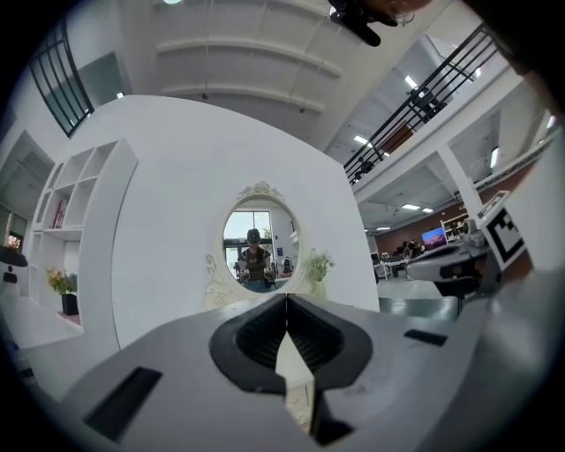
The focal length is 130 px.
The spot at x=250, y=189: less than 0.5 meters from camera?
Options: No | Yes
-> No
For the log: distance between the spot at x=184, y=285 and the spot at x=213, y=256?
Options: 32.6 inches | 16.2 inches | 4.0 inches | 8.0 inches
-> 8.0 inches
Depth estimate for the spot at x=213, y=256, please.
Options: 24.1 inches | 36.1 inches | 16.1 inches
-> 24.1 inches
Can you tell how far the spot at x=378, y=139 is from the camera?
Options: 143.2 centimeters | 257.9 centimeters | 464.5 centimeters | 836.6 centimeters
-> 257.9 centimeters
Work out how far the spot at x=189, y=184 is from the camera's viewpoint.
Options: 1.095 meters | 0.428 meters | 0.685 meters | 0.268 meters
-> 0.685 meters
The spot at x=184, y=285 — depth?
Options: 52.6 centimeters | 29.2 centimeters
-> 52.6 centimeters
